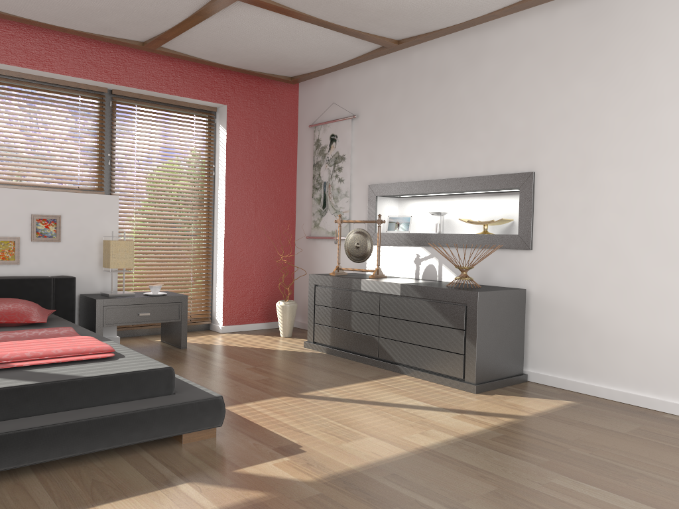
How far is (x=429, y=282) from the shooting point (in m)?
4.21

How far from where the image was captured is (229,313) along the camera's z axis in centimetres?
550

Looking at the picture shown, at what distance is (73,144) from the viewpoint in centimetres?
473

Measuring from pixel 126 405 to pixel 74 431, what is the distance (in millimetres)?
244

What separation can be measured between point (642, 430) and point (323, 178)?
11.5 ft

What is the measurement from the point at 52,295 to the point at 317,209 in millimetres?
2427

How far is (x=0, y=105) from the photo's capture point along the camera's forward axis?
446 centimetres

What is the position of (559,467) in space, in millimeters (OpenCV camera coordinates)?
(890, 861, 2374)

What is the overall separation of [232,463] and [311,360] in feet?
6.63

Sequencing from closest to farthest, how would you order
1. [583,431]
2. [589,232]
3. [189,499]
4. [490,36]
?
[189,499] < [583,431] < [589,232] < [490,36]

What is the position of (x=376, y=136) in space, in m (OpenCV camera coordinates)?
(0.31, -1.00, 5.02)

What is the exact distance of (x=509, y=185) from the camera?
3967 mm

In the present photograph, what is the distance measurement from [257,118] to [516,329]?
3.19 metres

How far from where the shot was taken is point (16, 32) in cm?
430

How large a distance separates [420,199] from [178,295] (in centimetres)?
213

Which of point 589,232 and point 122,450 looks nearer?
point 122,450

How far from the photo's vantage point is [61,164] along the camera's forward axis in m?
4.69

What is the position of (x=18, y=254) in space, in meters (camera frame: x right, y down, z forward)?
(-2.33, 0.00, 4.26)

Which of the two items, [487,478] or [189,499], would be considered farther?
[487,478]

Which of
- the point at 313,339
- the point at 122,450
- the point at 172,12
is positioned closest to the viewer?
the point at 122,450

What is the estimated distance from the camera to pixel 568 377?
12.0 feet

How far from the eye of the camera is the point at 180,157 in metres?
5.31

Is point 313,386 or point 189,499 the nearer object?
point 189,499
